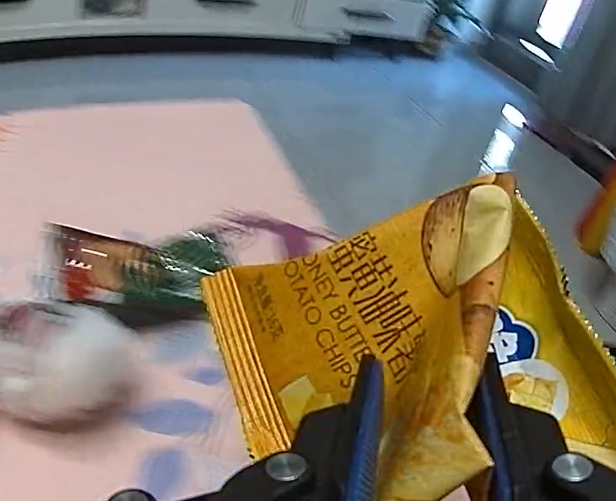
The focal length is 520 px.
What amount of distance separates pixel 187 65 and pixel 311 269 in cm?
181.3

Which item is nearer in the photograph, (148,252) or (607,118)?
(148,252)

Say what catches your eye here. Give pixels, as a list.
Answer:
- yellow chip bag (437,340)

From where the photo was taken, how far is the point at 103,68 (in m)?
1.652

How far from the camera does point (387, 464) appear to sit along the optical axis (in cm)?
9.3

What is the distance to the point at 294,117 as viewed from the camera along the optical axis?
158.5 centimetres

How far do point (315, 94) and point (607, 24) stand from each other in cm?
133.0

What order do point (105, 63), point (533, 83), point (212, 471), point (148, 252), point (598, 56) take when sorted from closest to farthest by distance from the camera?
point (212, 471)
point (148, 252)
point (105, 63)
point (598, 56)
point (533, 83)

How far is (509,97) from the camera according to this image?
2.249m

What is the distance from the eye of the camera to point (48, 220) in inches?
14.97

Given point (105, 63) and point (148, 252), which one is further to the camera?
point (105, 63)

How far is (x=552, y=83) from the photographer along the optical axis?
2140mm

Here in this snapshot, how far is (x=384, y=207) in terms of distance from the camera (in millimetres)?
1271

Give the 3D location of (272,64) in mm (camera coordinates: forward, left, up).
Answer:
(1912, 156, 707)

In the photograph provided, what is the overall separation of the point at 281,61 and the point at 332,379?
1.980 metres

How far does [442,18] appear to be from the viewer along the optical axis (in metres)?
2.362

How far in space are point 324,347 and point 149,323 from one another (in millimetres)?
224

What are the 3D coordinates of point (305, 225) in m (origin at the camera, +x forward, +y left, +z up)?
(0.434, 0.003, 0.021)
